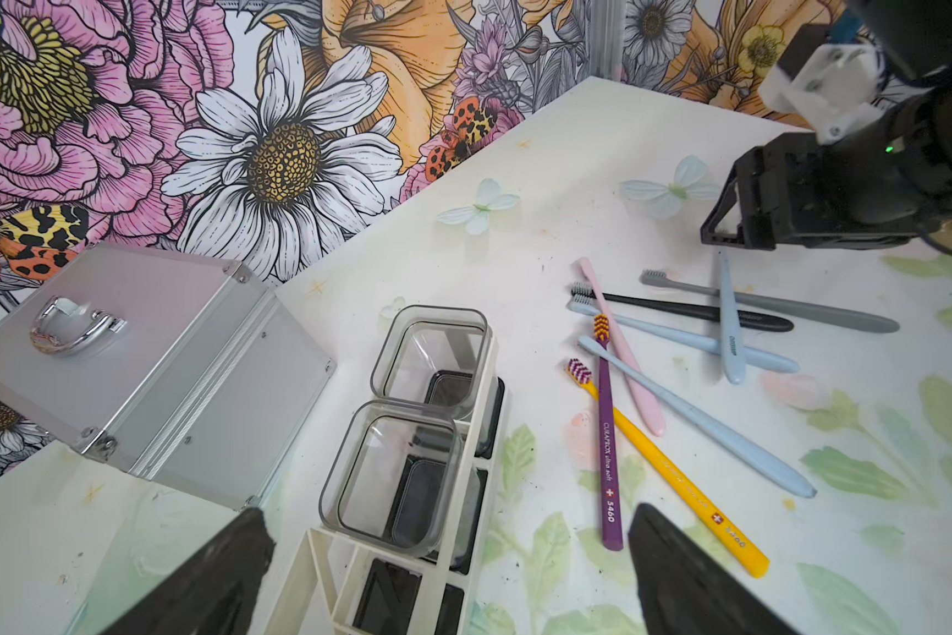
In this wrist-cam shot, is the others at (729,320) right of the fingers?
1. Yes 2. No
1
How far forward of the tool tip is the others at (729,320), along the tool axis?
1. 23 cm 2. 10 cm 3. 35 cm 4. 15 cm
1
